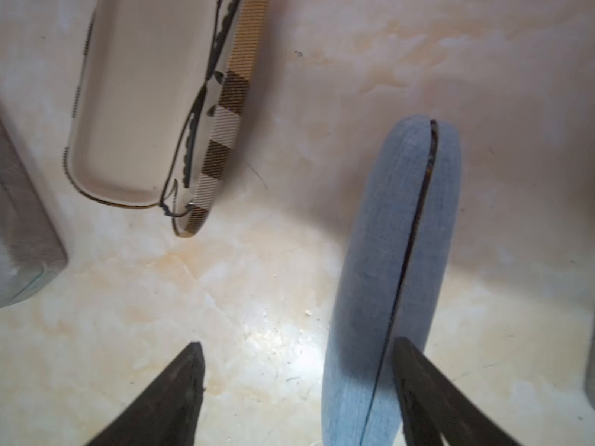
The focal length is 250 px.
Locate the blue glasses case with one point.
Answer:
[395,251]

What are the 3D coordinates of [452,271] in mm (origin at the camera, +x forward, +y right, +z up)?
(151, 92, -27)

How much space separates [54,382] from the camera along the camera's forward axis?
222 millimetres

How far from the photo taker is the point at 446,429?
0.065 metres

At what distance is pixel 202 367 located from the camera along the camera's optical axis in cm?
9.7

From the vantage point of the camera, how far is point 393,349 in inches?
3.92

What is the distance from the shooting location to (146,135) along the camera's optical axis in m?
0.170

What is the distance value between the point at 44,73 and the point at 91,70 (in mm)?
130

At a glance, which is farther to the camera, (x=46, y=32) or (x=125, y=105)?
(x=46, y=32)

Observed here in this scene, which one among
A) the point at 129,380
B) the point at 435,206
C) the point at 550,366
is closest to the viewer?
the point at 435,206

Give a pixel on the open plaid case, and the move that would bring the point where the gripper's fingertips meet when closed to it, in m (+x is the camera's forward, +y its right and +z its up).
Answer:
(152, 116), offset (0.073, -0.099, 0.118)

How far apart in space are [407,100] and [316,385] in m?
0.182

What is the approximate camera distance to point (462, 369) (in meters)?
0.151

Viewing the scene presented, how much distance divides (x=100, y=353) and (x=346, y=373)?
8.61 inches

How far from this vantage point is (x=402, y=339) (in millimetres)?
96

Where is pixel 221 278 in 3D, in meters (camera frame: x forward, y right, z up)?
(0.183, -0.055, -0.038)

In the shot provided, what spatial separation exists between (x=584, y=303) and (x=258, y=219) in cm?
19.1

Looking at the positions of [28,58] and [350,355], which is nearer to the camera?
[350,355]

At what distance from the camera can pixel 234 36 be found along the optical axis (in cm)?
12.1
